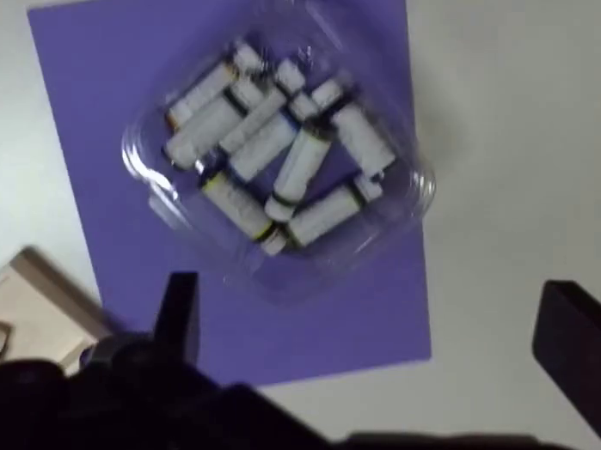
Question: Camera-to-spot at 101,52 range?
Answer: 44.0 centimetres.

Question: Find out if the purple sheet located at 113,199 is farther than 70 centimetres from the camera
Return a boolean.
Answer: False

Question: Tell me how far into the scene the spot at 252,55 sits, measured from the camera.
Answer: 44.2 centimetres.

Question: Tell me the distance from the viewpoint to the spot at 436,44.
Answer: 46.8 centimetres.

Question: Checking: how far is the spot at 295,233 from my camera right now?
Answer: 46.6 centimetres.

Question: what is distance between the purple sheet located at 113,199 and the spot at 436,44
Answer: 26.6 centimetres.

Question: How far does the camera sit from the spot at 455,71?
Answer: 47.5 centimetres.

Question: how far apart the spot at 295,233 and the spot at 455,71
Answer: 16.8 centimetres.

